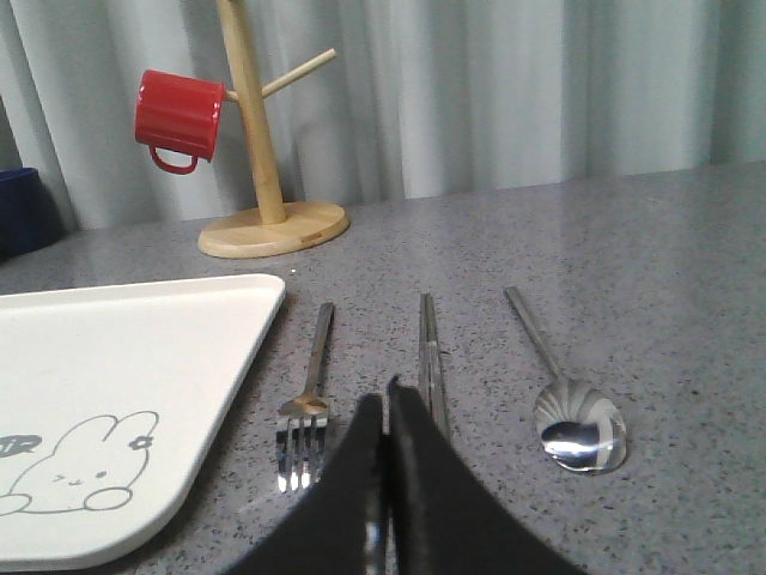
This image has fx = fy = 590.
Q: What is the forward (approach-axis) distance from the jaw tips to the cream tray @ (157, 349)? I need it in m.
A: 0.242 meters
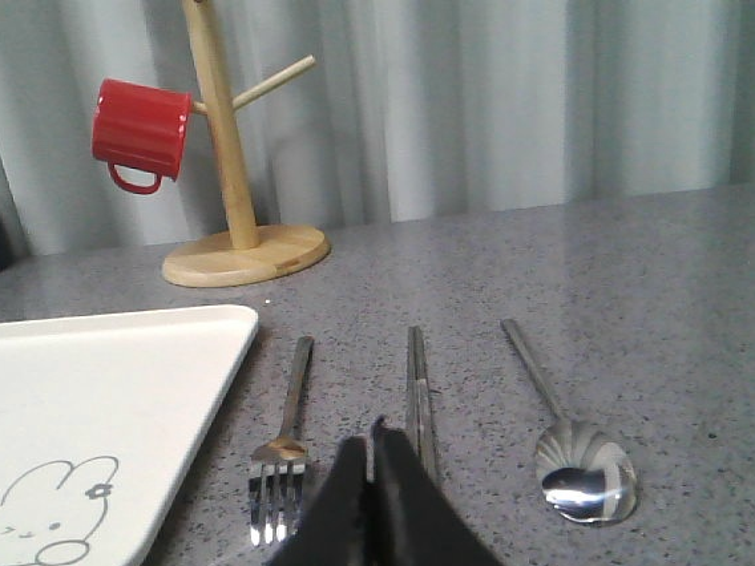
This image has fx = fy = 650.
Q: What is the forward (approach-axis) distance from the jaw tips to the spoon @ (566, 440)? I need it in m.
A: 0.151 meters
